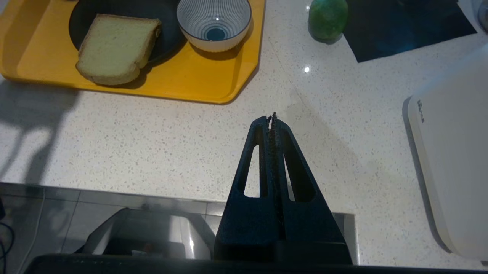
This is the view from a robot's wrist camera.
### Can the hand, opened 20 centimeters, get around the bread at [117, 45]?
Yes

